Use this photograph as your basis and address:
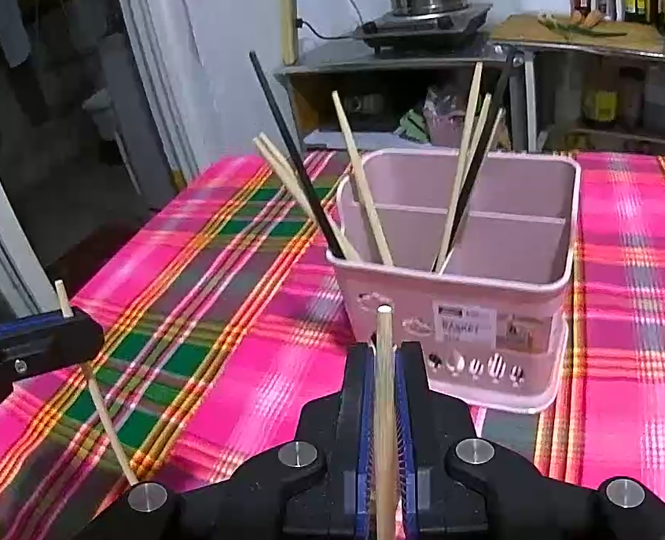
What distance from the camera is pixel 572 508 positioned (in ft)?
0.21

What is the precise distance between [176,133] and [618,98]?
132.7cm

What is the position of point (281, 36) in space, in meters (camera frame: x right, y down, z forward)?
(-0.166, -0.704, 1.344)

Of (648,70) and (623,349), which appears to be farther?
(648,70)

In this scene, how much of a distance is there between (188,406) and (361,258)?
18.4 centimetres

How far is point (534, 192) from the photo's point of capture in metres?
0.30

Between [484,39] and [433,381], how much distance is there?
116.0 cm

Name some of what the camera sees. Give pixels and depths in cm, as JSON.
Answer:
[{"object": "pink divided utensil holder", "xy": [452, 292], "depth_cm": 26.4}]

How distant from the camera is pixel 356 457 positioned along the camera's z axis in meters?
0.08

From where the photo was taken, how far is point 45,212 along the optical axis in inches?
102.76

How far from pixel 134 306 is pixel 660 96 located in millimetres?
1455

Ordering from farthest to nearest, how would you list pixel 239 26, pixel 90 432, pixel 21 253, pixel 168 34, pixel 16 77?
pixel 16 77
pixel 239 26
pixel 168 34
pixel 21 253
pixel 90 432

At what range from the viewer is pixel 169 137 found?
1.38 m

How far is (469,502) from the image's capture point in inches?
2.82

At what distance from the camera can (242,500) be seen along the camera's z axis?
0.231 ft

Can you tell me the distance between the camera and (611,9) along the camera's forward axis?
1.13 meters

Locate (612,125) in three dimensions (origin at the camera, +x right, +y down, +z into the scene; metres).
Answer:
(0.863, -0.440, 1.268)

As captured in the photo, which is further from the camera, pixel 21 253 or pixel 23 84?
pixel 23 84
